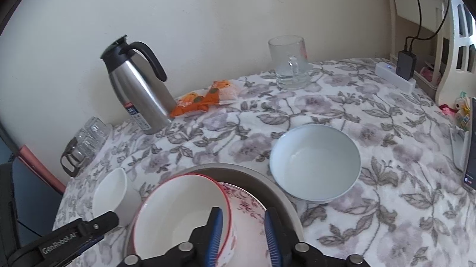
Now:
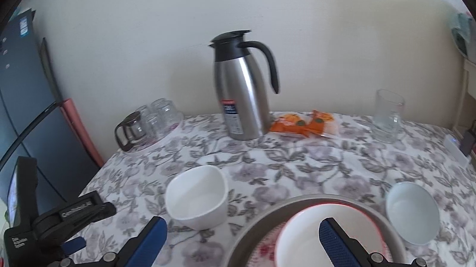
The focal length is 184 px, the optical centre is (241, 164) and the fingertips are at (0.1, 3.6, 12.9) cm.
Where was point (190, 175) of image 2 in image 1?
[108, 182]
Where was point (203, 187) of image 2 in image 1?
[120, 188]
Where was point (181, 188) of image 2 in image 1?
[106, 194]
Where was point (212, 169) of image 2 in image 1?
[120, 170]
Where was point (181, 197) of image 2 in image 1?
[110, 201]
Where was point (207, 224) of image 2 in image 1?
[125, 220]
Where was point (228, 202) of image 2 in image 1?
[141, 195]
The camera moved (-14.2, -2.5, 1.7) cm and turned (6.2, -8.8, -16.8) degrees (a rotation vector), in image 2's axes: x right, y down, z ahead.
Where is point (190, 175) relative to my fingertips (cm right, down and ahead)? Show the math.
Match in image 1: (108, 182)
Lens distortion: too large to triangulate
Estimated depth ≈ 33.7 cm
Right of the camera ≈ -9.6 cm
Down from the camera ≈ 2.2 cm
From the fingertips = (right, down, depth) − fingertips = (-9.6, 2.2, 33.7) − (0.1, 3.6, 12.9) = (-9.7, -1.4, 20.8) cm
Would closing now pinch that exact spot? no
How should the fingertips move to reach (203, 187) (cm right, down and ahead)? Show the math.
Match in image 1: (120, 188)
Lens distortion: too large to triangulate
Estimated depth ≈ 35.7 cm
Right of the camera ≈ -7.5 cm
Down from the camera ≈ 4.6 cm
From the fingertips = (right, down, depth) − fingertips = (-7.5, 4.6, 35.7) − (0.1, 3.6, 12.9) = (-7.6, 1.0, 22.8) cm
Would closing now pinch that exact spot? no
